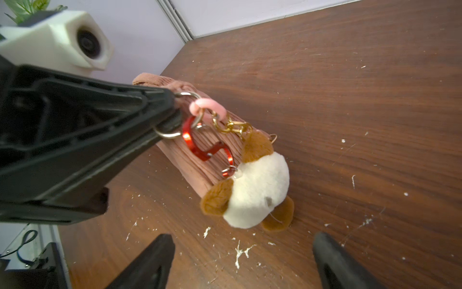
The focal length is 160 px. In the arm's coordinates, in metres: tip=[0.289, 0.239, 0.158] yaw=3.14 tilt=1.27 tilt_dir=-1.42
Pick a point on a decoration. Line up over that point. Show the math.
Decoration: at (257, 190)
Spot straight below the gripper: (288, 271)
Gap right in the image ≈ 0.008 m (measured parallel to the ground, though from here the point appears left of the landing spot)
Gap up in the image ≈ 0.036 m
Image right, in the arm's axes = (cos(yaw), sin(yaw)) = (cos(3.14), sin(3.14)) = (-1.000, 0.002)
Image up, in the arm's axes = (-sin(yaw), cos(yaw)) = (-0.002, -1.000)
Move = gap right · image right + gap up · image up = 0.008 · (-1.000, 0.002) + 0.036 · (-0.002, -1.000) = (-0.008, -0.036) m
New position = tip + move = (0.289, 0.239) + (-0.008, -0.036) = (0.281, 0.203) m
Length of the move = √((-0.008)² + (-0.036)²) = 0.037 m
Lined up before the move (within 0.02 m)? 0.037 ≥ 0.02, so no
